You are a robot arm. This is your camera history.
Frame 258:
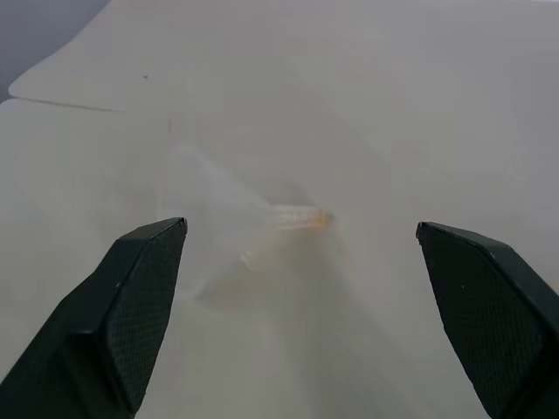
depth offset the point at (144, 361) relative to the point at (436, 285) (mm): -21
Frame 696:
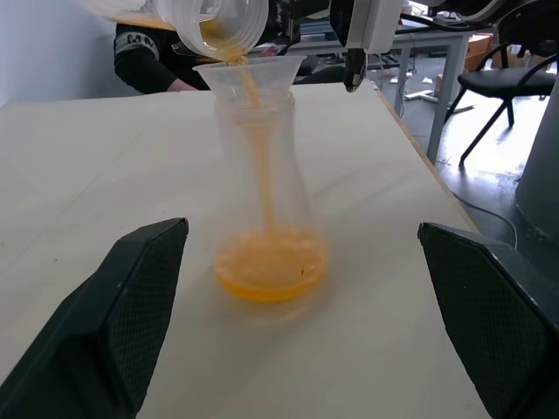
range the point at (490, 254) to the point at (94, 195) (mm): 416
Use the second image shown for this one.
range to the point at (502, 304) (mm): 66
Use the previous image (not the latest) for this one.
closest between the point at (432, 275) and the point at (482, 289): point at (482, 289)
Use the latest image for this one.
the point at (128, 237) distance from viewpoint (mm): 79
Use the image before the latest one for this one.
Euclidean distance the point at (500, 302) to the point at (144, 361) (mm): 70
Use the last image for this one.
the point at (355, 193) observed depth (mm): 363
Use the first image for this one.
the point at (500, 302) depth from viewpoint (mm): 65
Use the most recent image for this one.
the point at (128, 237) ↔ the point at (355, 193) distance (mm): 308
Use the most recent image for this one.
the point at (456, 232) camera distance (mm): 87
